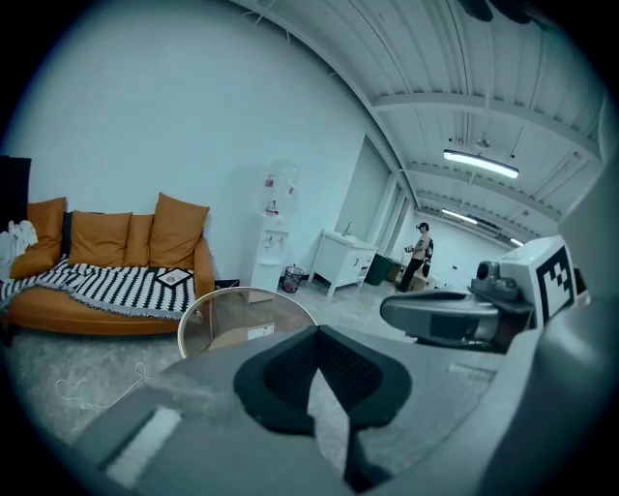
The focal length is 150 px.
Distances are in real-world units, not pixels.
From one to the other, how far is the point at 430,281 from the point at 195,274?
5739 mm

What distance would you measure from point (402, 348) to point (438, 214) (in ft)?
19.464

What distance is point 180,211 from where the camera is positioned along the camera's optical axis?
806 millimetres

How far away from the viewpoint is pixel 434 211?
4.102 metres

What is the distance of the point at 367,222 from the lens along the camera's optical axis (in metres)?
2.870

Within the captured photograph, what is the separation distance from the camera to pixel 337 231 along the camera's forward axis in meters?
2.289

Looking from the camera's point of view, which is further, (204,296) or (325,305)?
(325,305)

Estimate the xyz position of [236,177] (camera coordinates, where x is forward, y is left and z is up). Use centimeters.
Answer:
(105.3, 62.6, 60.1)

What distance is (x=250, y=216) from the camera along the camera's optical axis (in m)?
1.256

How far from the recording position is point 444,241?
151.43 inches

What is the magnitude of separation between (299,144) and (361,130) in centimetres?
111.8

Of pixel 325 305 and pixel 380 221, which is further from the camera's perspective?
pixel 380 221

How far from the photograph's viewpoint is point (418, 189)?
139.42 inches

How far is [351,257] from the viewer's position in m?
1.791

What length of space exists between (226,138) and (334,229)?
1.645 meters

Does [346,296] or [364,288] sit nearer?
[346,296]

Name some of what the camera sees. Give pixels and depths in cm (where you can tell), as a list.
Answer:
- white sink cabinet (341, 261): 172.6 cm
- orange sofa (98, 238)
- small bin (291, 280): 164.8 cm
- water dispenser (271, 228)

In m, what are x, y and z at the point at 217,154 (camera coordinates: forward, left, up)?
(0.885, 0.732, 0.738)
